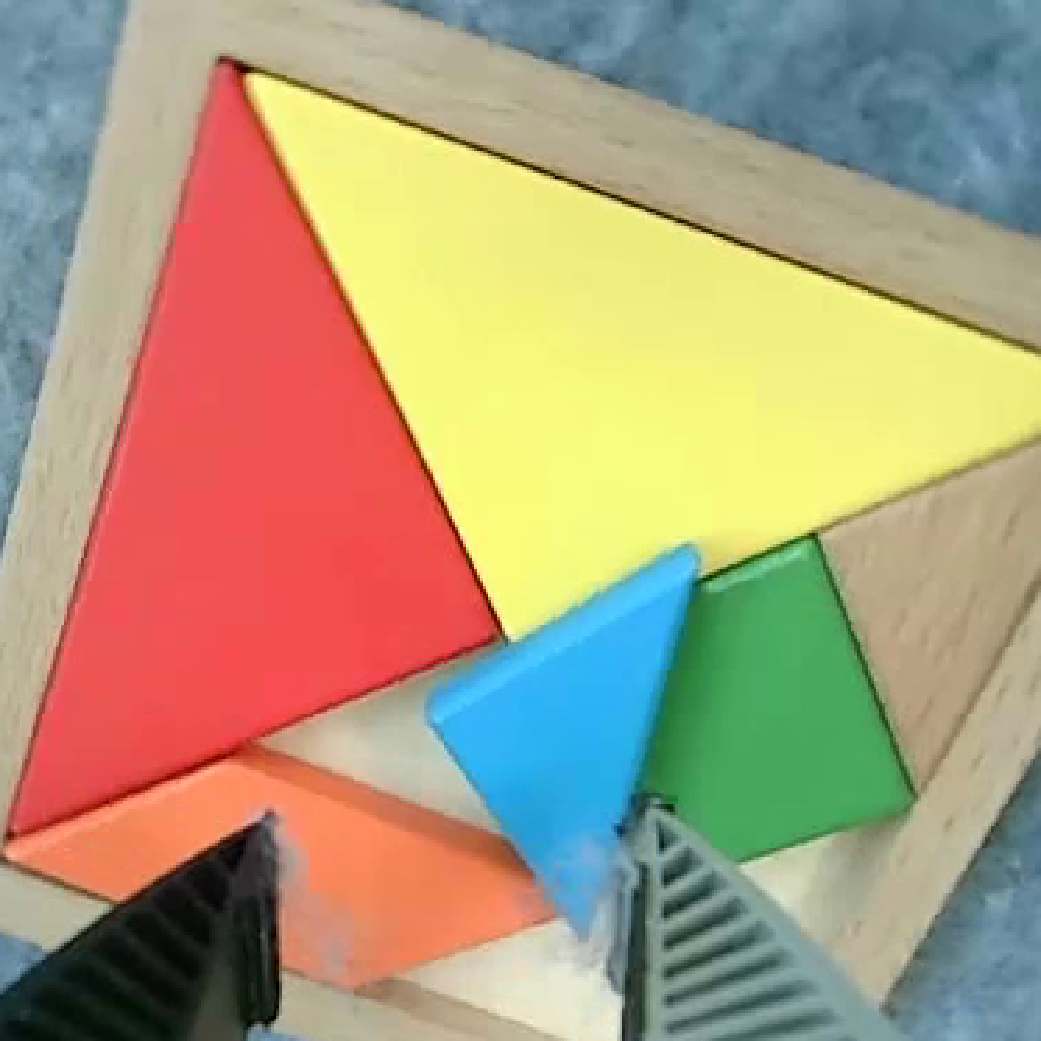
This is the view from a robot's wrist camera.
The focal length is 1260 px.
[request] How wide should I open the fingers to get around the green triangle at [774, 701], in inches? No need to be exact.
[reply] The breadth of the green triangle at [774, 701] is about 1 inch.
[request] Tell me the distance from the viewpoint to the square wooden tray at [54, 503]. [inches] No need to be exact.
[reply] In camera coordinates, the square wooden tray at [54, 503] has a depth of 6 inches.
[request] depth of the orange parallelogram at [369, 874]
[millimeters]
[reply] The range from the camera to the orange parallelogram at [369, 874] is 153 millimeters.
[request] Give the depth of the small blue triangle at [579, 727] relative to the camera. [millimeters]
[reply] In this image, the depth of the small blue triangle at [579, 727] is roughly 136 millimeters.
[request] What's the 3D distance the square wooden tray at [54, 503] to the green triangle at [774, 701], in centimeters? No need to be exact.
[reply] The 3D distance between the square wooden tray at [54, 503] and the green triangle at [774, 701] comes to 8 centimeters.
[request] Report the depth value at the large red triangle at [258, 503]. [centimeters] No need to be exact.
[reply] The z-distance from the camera to the large red triangle at [258, 503] is 14 centimeters.
